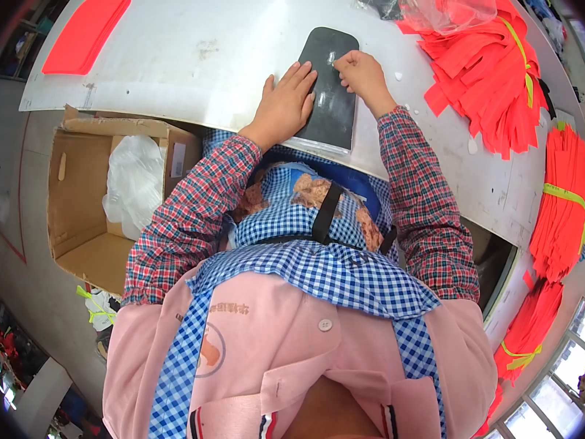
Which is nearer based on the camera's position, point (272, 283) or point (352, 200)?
point (272, 283)

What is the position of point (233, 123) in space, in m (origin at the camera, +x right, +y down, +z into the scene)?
(-0.113, -0.182, 0.390)

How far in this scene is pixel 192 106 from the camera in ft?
1.227

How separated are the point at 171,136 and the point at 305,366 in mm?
357

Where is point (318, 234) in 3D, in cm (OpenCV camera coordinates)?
(3.6, 2.1, 31.4)

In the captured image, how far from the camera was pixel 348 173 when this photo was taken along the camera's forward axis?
489mm

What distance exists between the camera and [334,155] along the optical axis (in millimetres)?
411

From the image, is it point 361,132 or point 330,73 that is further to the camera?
point 361,132

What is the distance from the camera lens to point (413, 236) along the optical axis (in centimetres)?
29.3

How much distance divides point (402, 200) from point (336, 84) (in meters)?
0.238

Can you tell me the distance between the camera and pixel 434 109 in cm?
40.3

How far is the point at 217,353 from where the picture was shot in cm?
13.1

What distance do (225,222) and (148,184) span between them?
394 millimetres

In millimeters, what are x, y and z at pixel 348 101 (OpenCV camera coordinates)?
(100, -216, 361)

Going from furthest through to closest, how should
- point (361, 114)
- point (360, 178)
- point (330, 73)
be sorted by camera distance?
1. point (360, 178)
2. point (361, 114)
3. point (330, 73)

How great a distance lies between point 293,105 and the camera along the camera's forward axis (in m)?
0.324

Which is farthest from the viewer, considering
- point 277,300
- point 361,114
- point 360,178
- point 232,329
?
point 360,178

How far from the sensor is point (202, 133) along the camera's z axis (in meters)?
0.455

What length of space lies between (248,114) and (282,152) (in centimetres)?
15.5

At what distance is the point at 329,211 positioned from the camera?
0.347 metres

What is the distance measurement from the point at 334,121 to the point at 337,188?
0.403 feet

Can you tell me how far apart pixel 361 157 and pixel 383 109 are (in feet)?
0.472

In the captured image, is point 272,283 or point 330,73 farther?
point 330,73
